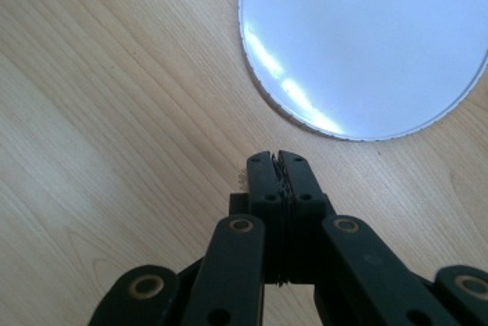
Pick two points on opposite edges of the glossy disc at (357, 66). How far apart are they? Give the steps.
Real span ~ 15.6 cm
Edges: (250, 66), (485, 66)
Span in pixels = 485 - 250 = 235 px
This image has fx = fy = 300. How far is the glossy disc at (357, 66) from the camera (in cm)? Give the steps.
Depth = focal length * real span / span in pixels = 300 * 15.6 / 235 = 19.9 cm
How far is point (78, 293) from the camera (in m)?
0.22
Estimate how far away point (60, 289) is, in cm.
22.1
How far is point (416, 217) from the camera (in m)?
0.21
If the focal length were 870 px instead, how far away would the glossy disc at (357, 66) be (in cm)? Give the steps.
Depth = focal length * real span / span in pixels = 870 * 15.6 / 235 = 57.8 cm
